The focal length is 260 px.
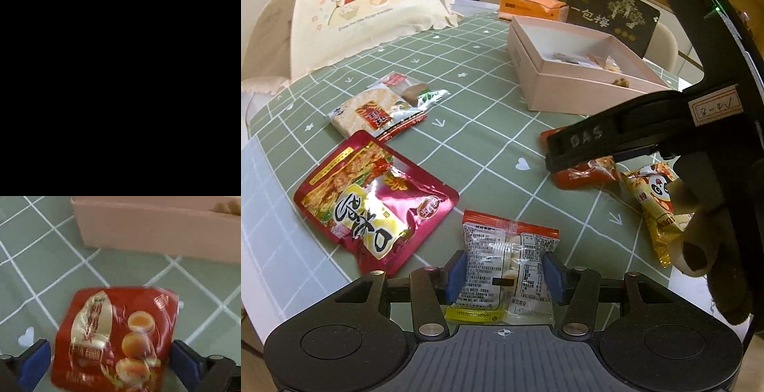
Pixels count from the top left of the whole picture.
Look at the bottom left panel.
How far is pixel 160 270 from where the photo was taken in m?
0.190

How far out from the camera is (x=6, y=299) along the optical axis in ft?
0.625

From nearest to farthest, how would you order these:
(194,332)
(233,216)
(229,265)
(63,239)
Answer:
(233,216), (194,332), (229,265), (63,239)

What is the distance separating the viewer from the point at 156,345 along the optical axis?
14.7cm

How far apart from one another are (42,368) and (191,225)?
0.125 meters

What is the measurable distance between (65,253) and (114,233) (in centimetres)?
4.7

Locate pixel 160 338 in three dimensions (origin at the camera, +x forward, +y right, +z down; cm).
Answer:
(14.9, 2.4, 2.6)

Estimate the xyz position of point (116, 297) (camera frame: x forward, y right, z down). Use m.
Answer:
(0.163, -0.002, 0.002)

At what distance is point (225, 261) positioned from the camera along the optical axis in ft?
0.611

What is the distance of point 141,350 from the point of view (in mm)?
145

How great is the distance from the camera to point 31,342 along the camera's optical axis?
0.566ft

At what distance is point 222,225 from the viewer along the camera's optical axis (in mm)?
154

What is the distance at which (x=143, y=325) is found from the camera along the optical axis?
5.94 inches

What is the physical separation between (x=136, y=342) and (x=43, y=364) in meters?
0.055

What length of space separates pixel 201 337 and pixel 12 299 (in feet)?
0.472

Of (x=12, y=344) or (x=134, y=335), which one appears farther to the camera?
(x=12, y=344)

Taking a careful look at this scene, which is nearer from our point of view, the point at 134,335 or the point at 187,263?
the point at 134,335
